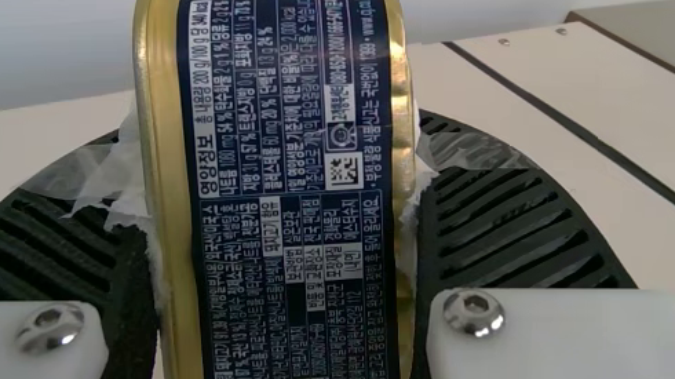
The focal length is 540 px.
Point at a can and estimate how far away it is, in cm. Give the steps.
Position in the image: (292, 207)
Opposite edges: (150, 214), (413, 187)
Apparent size = √((413 − 150)² + (214 − 187)²) = 264 px
Actual size ≈ 4.7 cm
Distance = focal length × actual size / apparent size = 540 × 4.7 / 264 = 9.6 cm
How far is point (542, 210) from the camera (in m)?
0.09
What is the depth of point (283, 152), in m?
0.10
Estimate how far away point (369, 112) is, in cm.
9.6
